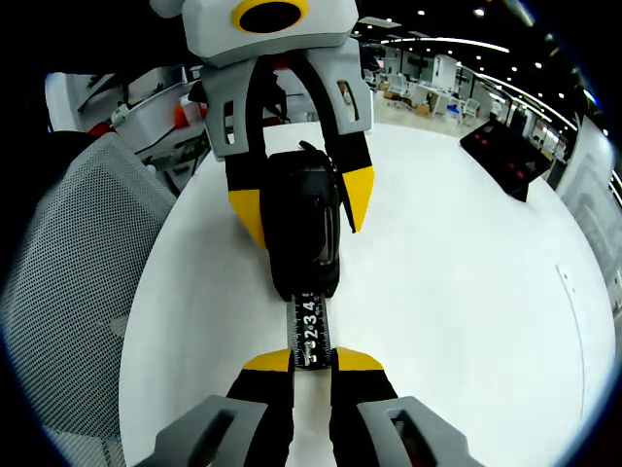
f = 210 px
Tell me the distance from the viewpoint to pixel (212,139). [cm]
10.7 cm.
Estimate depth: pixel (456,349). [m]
0.115 m.
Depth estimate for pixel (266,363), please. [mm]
84 mm.
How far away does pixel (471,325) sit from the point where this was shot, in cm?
12.5 cm.
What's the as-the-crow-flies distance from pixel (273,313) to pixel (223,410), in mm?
97 mm.
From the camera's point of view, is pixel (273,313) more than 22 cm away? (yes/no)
No.
